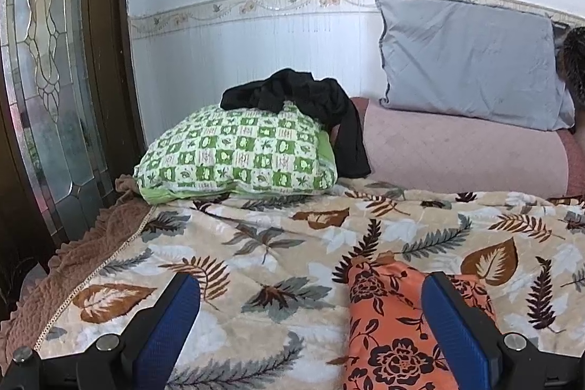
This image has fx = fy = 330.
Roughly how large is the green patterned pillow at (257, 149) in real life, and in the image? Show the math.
Physical size ≈ 51.4 cm
Opposite edges: (142, 157), (331, 145)
Apparent size = sqrt((331 - 142)^2 + (157 - 145)^2) = 189 px
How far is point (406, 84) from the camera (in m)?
0.89
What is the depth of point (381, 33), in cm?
97.3
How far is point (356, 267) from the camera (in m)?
0.54
